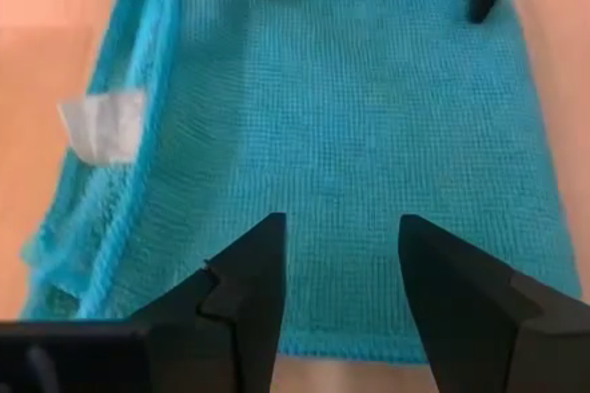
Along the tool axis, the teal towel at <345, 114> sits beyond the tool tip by 0.039 m.
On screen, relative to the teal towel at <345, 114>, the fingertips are lower.
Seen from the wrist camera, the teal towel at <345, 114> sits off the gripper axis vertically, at 0.021 m up.
